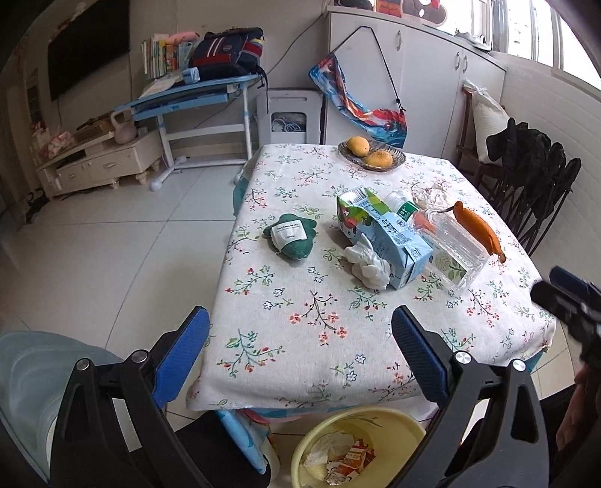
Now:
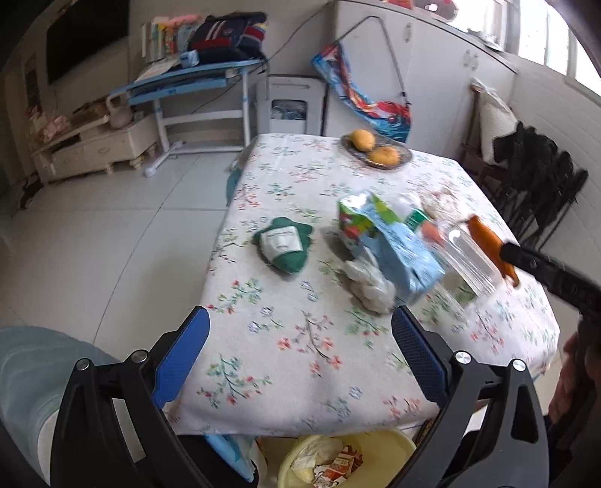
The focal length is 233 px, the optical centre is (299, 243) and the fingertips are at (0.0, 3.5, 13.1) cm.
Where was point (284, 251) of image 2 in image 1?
[292, 240]
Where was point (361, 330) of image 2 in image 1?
[362, 305]
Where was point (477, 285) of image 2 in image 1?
[469, 265]
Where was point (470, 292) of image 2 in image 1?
[461, 269]
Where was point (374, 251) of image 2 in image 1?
[370, 237]
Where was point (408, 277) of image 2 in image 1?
[400, 255]
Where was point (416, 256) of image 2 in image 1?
[407, 238]
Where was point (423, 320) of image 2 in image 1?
[419, 298]
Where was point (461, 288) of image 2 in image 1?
[452, 267]
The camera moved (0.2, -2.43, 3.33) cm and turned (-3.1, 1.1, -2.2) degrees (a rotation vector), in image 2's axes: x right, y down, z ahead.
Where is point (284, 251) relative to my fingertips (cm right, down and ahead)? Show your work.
In image 1: (292, 240)
Lens distortion: small
Corrected for the turn = (292, 240) rotated by (3.1, -1.1, 2.2) degrees = (288, 227)
Shift in y = 227 − 251 = -24 px
Pixels from centre = 227 − 243 = -16 px
Depth = (focal length × move down − pixels from centre × move ahead) / shift = (233 × (-2.43) − (-16) × 3.33) / (-24) = (-566.19 − (-53.28)) / (-24) = -512.91 / (-24) = 21.4 cm
Right of the camera = (x − centre x) × depth / focal length = (284 − 299) × 21.4 / 233 = -1.4 cm
Down from the camera = (y − centre y) × depth / focal length = (251 − 243) × 21.4 / 233 = 0.7 cm
Offset = (right, down, depth) − fingertips = (-1.4, 0.7, 21.4) − (0.0, 3.5, 13.1) = (-1.4, -2.8, 8.3) cm
Between the fingers? no
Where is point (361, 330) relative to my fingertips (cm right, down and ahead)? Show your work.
In image 1: (362, 305)
Lens distortion: too large to triangulate
Depth by eye ≈ 18.7 cm
Right of the camera ≈ 5.4 cm
Down from the camera ≈ 7.6 cm
Offset = (right, down, depth) − fingertips = (5.4, 7.6, 18.7) − (0.0, 3.5, 13.1) = (5.4, 4.1, 5.6) cm
Between the fingers? no
